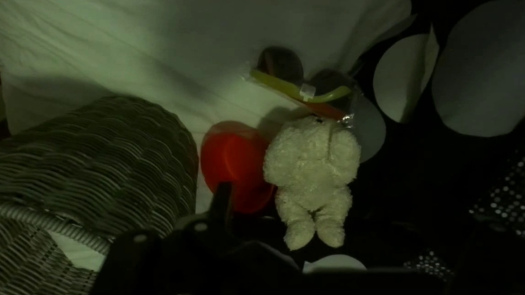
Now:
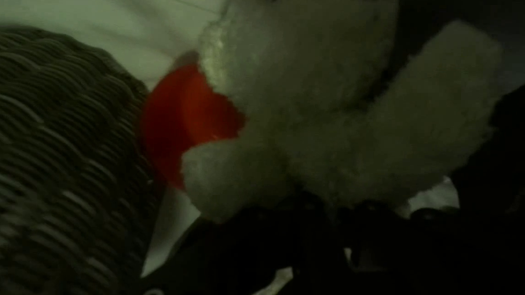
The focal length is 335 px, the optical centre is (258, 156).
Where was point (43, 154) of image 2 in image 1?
[176, 167]
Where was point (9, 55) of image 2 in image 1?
[148, 118]
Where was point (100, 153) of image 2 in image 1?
[186, 169]
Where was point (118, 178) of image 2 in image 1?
[191, 182]
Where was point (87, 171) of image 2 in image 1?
[185, 176]
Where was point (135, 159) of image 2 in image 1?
[193, 173]
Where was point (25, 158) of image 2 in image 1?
[173, 168]
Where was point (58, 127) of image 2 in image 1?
[175, 155]
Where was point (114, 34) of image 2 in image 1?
[183, 106]
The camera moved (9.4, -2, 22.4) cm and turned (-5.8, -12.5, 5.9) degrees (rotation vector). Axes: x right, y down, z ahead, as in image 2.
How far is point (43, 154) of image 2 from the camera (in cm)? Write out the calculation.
Match in image 1: (176, 167)
Lens distortion: small
Corrected for the turn = (176, 167) rotated by (5.8, 12.5, -5.9) degrees = (250, 138)
Shift in x = 250 - 43 = 207 px
Pixels from centre = 250 - 258 = -8 px
Depth = (focal length · move right - pixels from centre · move ahead) / shift = (335 · 9.4 - (-8) · 22.4) / 207 = (3149 - (-179.2)) / 207 = 3328.2 / 207 = 16.1 cm
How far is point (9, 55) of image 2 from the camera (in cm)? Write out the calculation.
Match in image 1: (148, 118)
Lens distortion: small
Corrected for the turn = (148, 118) rotated by (5.8, 12.5, -5.9) degrees = (219, 93)
Shift in x = 219 - 9 = 210 px
Pixels from centre = 219 - 258 = -39 px
Depth = (focal length · move right - pixels from centre · move ahead) / shift = (335 · 9.4 - (-39) · 22.4) / 210 = (3149 - (-873.6)) / 210 = 4022.6 / 210 = 19.2 cm
